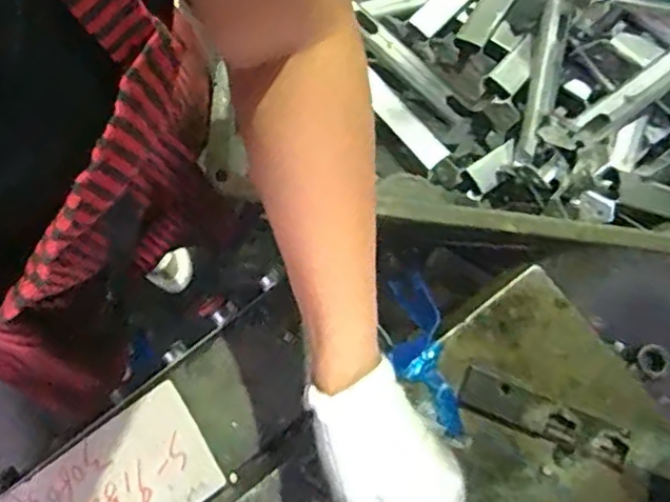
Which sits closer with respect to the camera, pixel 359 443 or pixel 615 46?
pixel 359 443

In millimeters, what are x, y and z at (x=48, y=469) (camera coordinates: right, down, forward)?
(-242, 184, 523)

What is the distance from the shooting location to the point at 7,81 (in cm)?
18.5

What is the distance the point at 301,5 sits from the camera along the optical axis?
0.943 ft

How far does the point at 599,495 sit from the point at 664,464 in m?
0.046

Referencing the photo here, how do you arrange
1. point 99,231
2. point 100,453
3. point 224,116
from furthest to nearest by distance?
1. point 100,453
2. point 224,116
3. point 99,231

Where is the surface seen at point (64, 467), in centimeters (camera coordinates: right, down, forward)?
(-22.9, 18.2, 52.6)

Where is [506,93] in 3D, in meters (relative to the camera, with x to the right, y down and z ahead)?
(0.157, -0.153, 0.629)

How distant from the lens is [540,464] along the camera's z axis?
49.0 cm

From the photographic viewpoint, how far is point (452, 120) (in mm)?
652

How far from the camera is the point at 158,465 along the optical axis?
0.529m

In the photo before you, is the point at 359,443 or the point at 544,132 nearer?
the point at 359,443

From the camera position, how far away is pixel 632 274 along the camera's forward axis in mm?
1492

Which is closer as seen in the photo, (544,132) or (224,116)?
(224,116)

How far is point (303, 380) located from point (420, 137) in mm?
256

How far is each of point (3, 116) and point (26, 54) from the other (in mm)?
24

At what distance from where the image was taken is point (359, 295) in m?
0.353

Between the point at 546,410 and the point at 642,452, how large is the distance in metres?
0.067

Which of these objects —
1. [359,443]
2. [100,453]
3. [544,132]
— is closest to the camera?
[359,443]

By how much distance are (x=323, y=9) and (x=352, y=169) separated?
88 mm

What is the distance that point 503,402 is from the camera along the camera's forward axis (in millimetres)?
484

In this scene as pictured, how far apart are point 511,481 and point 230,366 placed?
224mm

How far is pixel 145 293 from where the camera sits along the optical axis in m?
1.265
